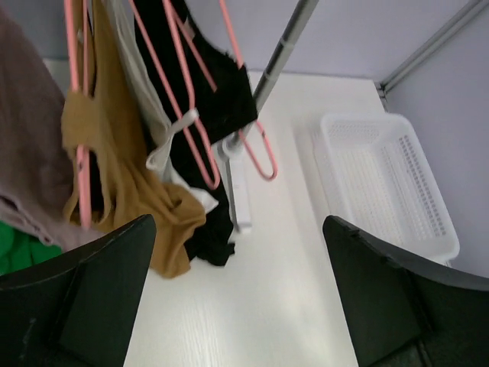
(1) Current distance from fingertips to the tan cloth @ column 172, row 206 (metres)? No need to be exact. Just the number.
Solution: 0.40
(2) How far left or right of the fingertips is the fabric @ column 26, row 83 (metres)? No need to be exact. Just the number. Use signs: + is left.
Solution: 0.31
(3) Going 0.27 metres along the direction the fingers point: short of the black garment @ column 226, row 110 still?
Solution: no
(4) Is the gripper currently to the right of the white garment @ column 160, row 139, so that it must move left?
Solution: yes
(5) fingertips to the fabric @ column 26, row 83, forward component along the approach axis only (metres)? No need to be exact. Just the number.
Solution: 0.29
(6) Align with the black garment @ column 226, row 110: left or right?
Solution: left
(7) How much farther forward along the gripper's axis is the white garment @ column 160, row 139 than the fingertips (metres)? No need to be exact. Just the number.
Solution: 0.23
